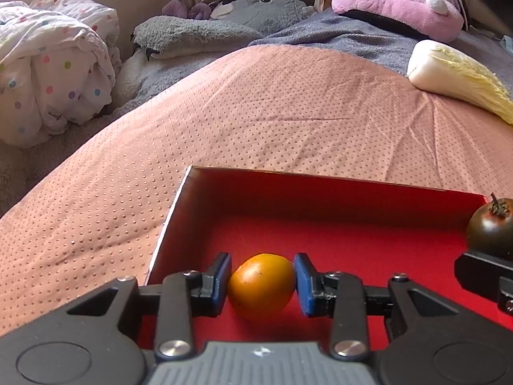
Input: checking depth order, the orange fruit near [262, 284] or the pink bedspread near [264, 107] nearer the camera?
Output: the orange fruit
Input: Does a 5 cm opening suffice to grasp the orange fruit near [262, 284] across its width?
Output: yes
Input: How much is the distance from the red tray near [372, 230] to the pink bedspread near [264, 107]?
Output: 17.8 cm
